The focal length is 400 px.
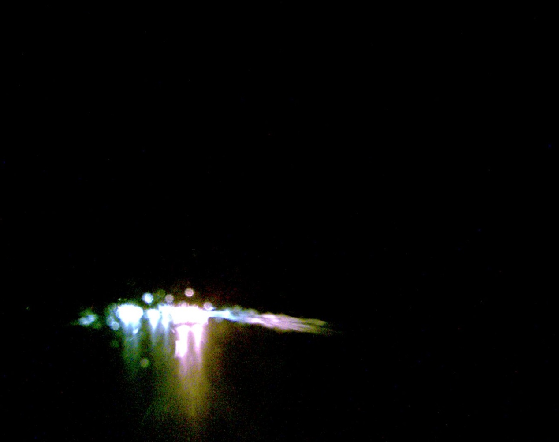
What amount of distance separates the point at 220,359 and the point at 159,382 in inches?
140

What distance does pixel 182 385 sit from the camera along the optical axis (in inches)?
310

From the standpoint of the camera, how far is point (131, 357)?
12274 mm

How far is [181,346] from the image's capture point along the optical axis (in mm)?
15457

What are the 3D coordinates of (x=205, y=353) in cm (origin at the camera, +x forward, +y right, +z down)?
(1281, -240, 436)

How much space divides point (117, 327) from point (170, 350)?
20.0 meters

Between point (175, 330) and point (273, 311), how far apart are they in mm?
16145

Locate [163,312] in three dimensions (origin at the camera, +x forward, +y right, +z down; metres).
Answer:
(52.14, -15.55, 12.06)

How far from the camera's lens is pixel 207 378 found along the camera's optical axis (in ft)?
28.0

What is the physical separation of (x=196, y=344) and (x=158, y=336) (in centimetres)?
580

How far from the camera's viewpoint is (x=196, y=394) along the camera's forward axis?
7.04 metres

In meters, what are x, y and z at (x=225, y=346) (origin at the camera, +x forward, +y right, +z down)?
(15.42, -2.05, 4.93)

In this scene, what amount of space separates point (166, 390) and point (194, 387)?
1.87 feet

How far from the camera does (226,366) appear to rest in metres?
10.2

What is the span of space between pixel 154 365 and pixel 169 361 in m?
0.98

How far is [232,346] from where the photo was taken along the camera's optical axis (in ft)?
49.6

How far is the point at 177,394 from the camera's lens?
6.94 m

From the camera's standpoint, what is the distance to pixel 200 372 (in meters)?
9.43
